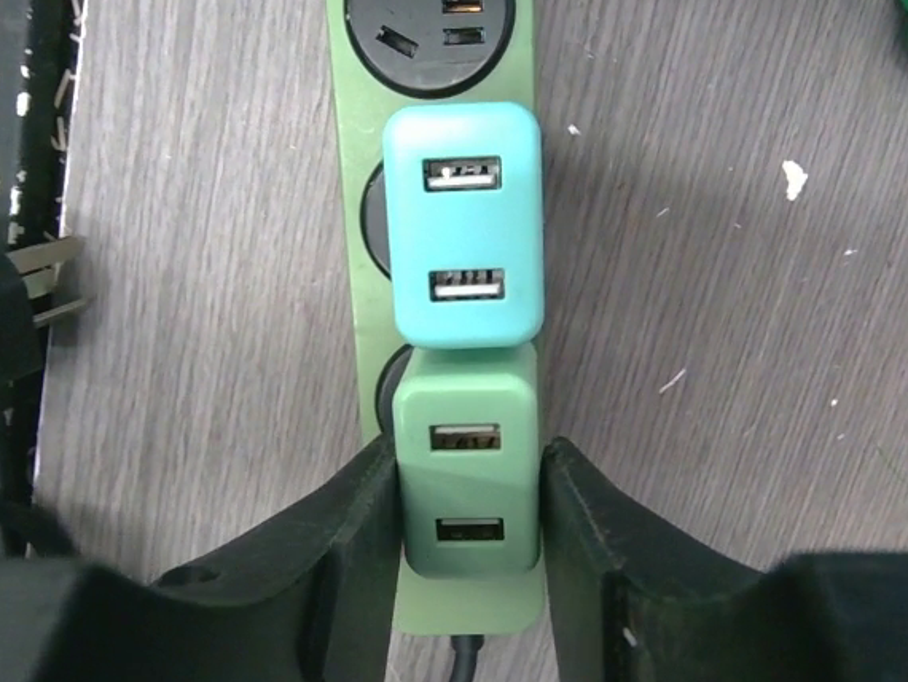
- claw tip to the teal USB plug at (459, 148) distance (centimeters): 6.6
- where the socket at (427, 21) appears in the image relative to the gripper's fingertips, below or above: above
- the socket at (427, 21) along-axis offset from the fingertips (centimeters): 6.2
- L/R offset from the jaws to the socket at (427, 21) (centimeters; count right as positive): -0.8
